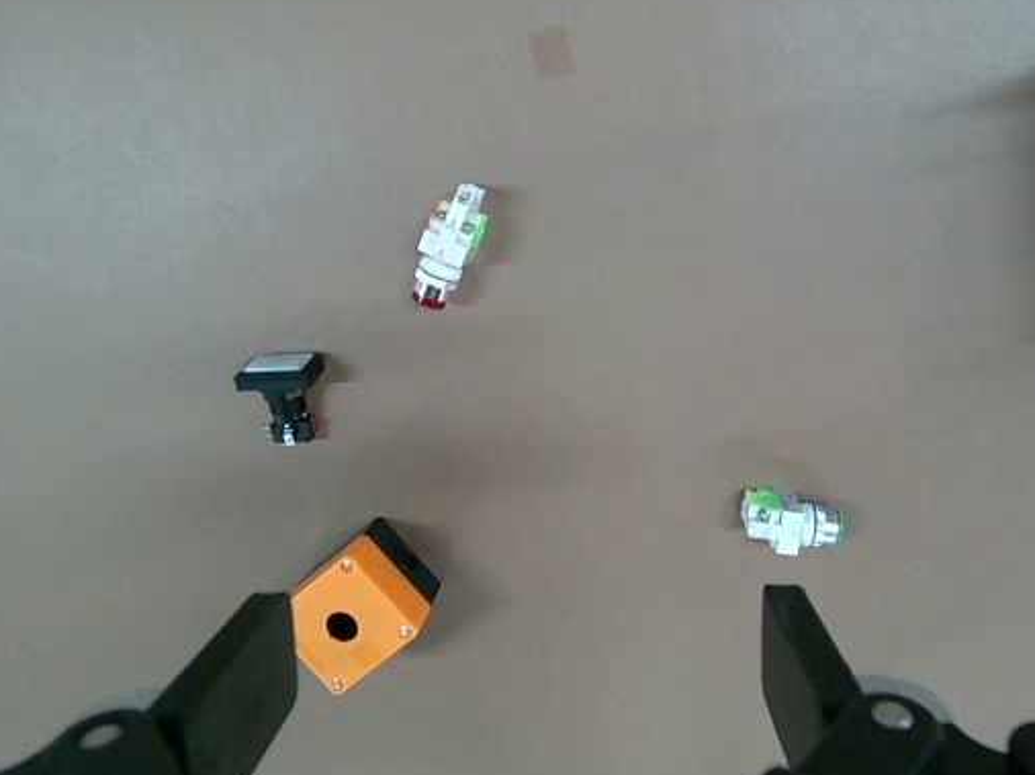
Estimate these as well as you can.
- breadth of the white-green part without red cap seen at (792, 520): 1.4 inches
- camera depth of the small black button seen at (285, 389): 20.6 inches
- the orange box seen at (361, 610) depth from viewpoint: 20.3 inches
